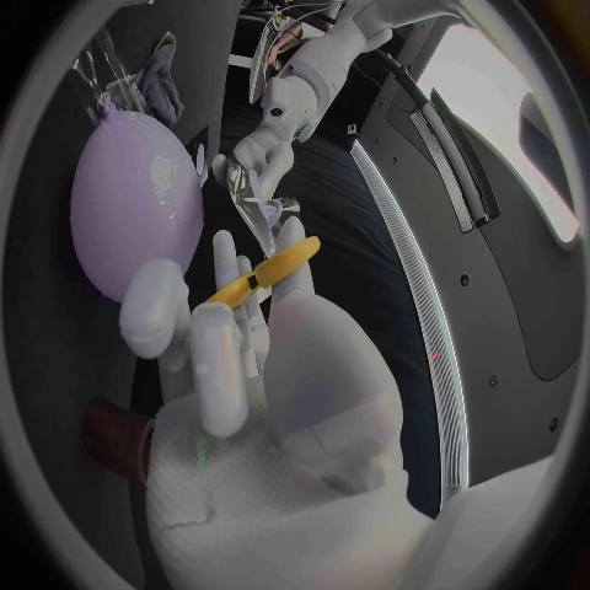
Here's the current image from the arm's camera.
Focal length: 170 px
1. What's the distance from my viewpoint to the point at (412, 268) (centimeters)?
126.5
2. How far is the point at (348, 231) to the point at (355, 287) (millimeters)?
433
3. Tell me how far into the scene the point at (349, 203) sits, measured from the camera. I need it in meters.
1.479
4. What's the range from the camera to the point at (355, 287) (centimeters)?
104.3
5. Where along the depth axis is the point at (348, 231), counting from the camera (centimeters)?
126.4
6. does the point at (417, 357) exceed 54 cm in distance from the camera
yes
